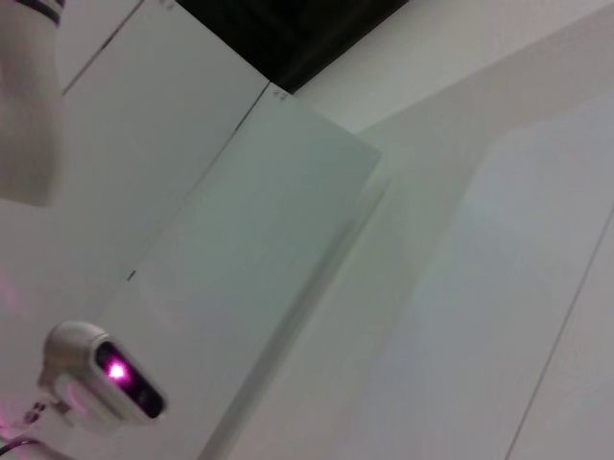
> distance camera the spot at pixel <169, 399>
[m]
1.291 m
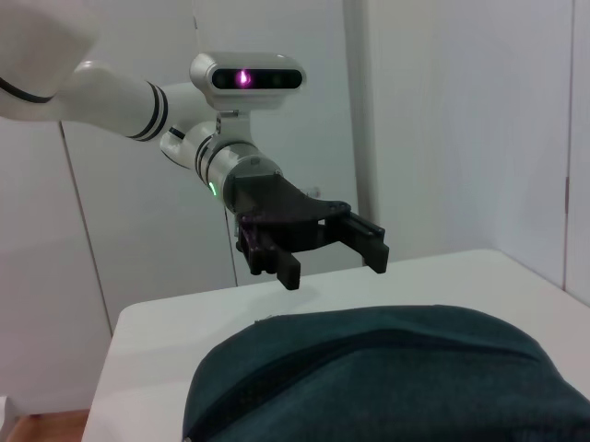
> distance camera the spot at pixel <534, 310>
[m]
0.706 m
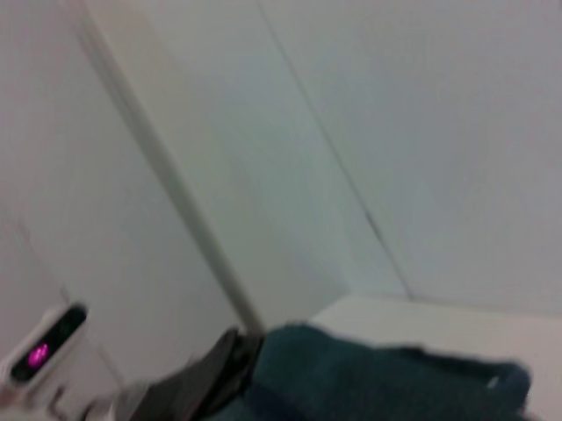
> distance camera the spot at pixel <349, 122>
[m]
0.692 m
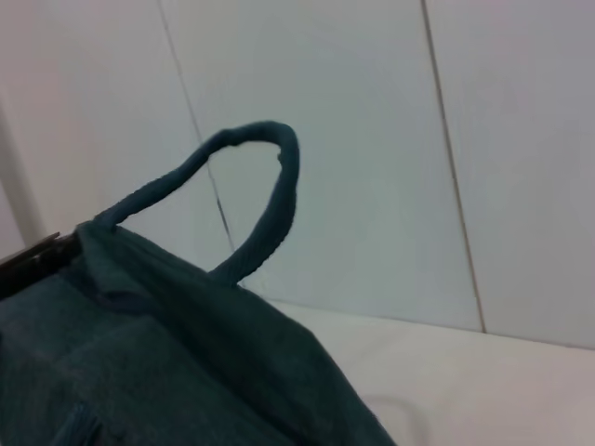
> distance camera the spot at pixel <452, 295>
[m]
0.579 m
